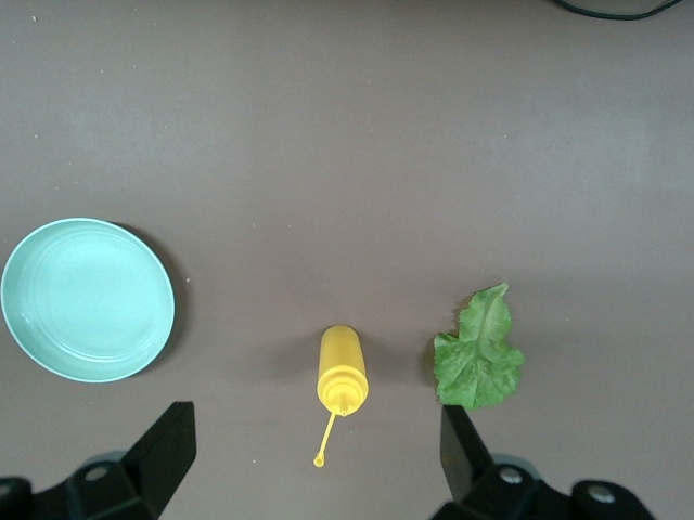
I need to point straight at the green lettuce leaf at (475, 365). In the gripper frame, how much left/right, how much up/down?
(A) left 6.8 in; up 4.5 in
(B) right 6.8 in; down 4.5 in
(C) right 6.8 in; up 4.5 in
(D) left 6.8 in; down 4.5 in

B

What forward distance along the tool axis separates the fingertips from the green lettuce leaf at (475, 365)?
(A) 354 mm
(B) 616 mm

A

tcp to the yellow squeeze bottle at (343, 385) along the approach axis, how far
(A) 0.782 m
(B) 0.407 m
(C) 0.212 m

C

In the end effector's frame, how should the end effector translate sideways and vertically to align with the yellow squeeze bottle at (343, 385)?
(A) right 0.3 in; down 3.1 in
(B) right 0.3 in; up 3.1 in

A

